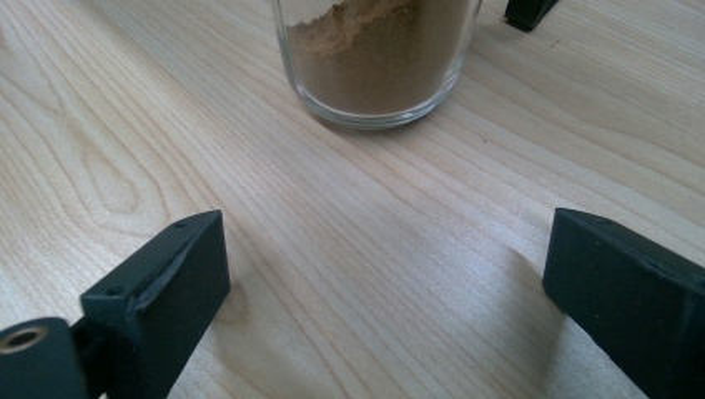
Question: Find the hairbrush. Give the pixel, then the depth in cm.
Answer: Hairbrush not visible.

Question: Depth of the brown-powder jar from the viewer?
Answer: 12.5 centimeters.

